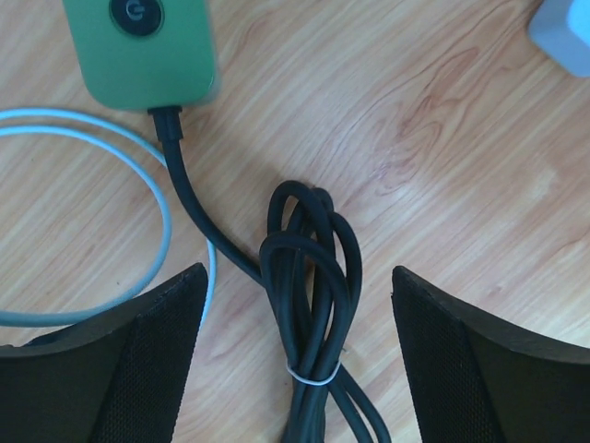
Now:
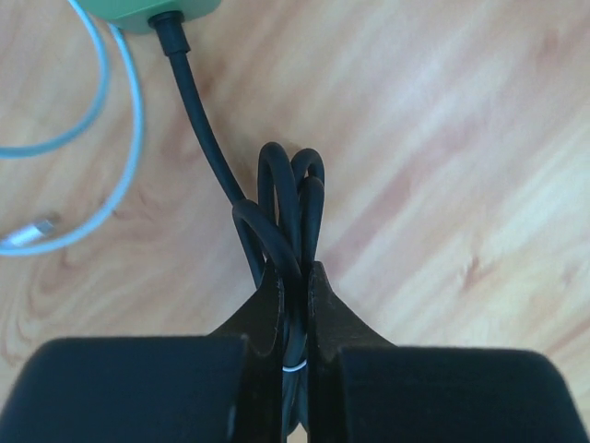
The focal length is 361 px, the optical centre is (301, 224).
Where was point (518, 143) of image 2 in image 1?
hidden
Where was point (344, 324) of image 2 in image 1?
on the gripper
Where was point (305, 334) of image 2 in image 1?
on the gripper
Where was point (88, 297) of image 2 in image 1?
out of view
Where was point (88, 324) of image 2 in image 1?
out of view
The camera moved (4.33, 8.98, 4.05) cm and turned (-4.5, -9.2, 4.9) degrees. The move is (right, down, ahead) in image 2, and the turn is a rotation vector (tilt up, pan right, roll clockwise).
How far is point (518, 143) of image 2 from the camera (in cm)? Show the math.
Match in image 1: hidden, so can't triangulate
Depth ~ 16.6 cm
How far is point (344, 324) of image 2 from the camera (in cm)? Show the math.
Match in image 1: it moves with the camera, so can't triangulate
Depth ~ 8.4 cm
